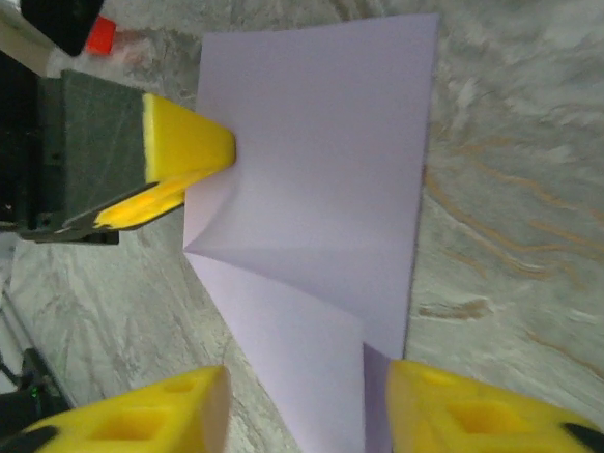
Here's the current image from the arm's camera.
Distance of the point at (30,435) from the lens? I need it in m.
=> Depth: 0.063 m.
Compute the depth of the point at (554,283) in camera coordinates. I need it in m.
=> Around 0.112 m.
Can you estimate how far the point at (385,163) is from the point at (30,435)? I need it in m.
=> 0.131 m or so.
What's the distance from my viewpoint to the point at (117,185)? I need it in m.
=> Looks like 0.149 m.
